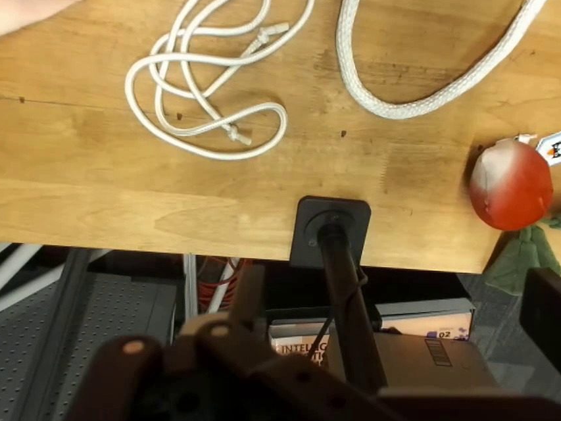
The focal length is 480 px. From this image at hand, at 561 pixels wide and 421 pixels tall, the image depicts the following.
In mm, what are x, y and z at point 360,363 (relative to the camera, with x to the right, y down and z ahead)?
(56, 107, 334)

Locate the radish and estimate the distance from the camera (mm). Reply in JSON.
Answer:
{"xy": [513, 185], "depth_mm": 421}

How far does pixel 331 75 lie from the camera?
1.430 feet

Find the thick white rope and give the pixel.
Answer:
(401, 111)

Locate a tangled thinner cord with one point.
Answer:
[185,56]

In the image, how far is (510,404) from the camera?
0.090 meters

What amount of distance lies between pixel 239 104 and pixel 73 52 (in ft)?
0.475

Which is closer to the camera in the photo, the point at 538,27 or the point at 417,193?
the point at 538,27

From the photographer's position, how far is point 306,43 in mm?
422

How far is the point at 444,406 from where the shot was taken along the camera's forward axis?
0.091 m

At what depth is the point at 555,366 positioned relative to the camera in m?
0.135

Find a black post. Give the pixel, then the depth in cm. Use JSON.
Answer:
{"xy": [337, 261], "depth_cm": 44.6}

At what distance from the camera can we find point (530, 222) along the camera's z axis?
0.430 meters

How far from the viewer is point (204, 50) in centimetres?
42.3

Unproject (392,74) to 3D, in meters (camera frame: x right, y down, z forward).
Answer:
(0.103, -0.125, 0.437)

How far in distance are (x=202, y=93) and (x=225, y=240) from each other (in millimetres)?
158

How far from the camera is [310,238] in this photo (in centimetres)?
50.4

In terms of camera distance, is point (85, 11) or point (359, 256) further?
point (359, 256)

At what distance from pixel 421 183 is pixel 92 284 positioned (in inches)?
46.06

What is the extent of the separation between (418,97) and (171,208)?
0.266 metres

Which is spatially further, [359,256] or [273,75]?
[359,256]
